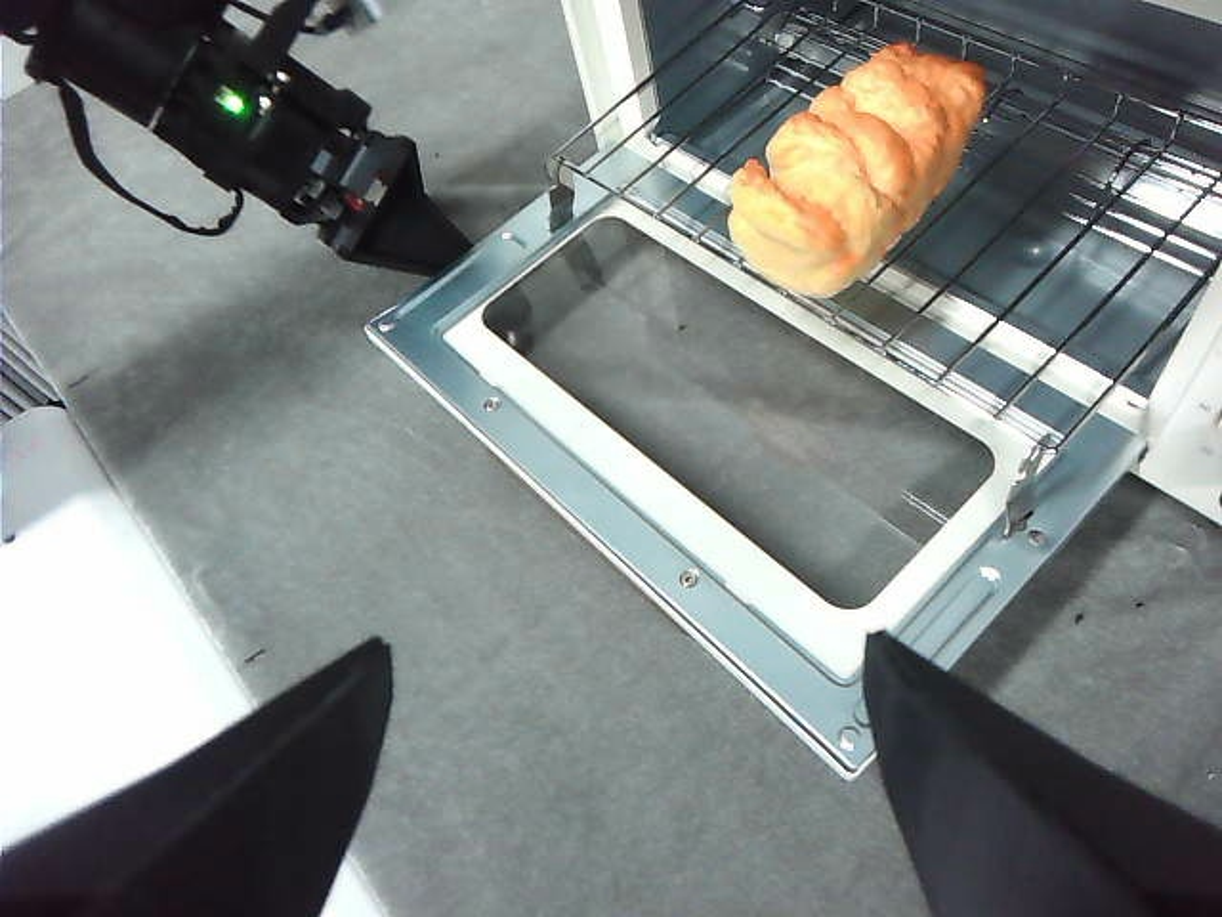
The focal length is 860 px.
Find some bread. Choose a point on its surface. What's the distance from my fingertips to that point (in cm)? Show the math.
Where the fingertips would meet: pixel (633, 662), depth ≈ 12.3 cm
Bread: pixel (860, 163), depth ≈ 29.6 cm
Forward = object depth - fingertip depth = 29.6 - 12.3 = 17.3 cm
Right of the fingertips ≈ 7.9 cm
Down from the fingertips ≈ -13.0 cm
Straight-line distance = √(forward² + right² + down²) = √(17.3² + 7.9² + (-13.0)²) = 23.0 cm
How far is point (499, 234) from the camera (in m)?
0.453
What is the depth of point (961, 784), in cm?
9.2
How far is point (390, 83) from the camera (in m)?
0.608
